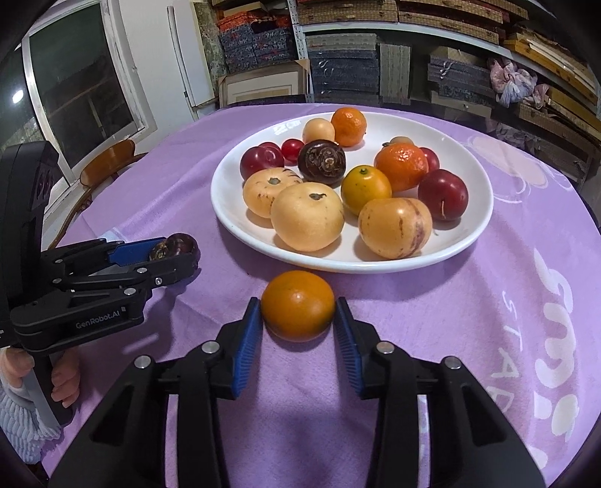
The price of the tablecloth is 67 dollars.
Compute the norm of the vector from the orange fruit at (x=297, y=305) to the wooden chair at (x=105, y=169). Use centimetres.
110.8cm
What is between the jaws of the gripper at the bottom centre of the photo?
A round orange fruit
How far is the surface at (x=293, y=157) to the surface at (x=200, y=153), in centimetres?
21.6cm
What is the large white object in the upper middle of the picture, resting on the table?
It is a white oval plate.
What is the true 3D distance from the surface at (x=234, y=77) to the surface at (x=304, y=359), in centimetres?
163.0cm
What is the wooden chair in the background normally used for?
Sitting on
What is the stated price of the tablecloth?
67 dollars
